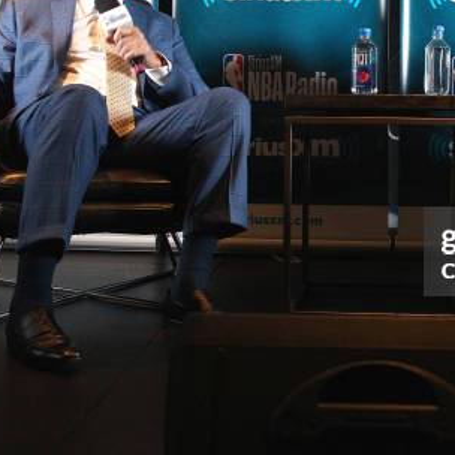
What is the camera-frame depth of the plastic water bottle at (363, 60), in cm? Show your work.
Edge pixels: (365, 27), (364, 94)
Physical span parallel to the image plane ~ 26.9 cm
Apparent span = sqrt((365 - 364)**2 + (94 - 27)**2) = 67 px
Focal length ~ 780 px
Distance from the camera = focal length * physical span / apparent span = 780 * 26.9 / 67 = 313.2 cm
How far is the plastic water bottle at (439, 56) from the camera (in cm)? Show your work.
Edge pixels: (437, 25), (437, 95)
Physical span parallel to the image plane ~ 28.4 cm
Apparent span = 95 - 25 = 70 px
Distance from the camera = focal length * physical span / apparent span = 780 * 28.4 / 70 = 316.5 cm
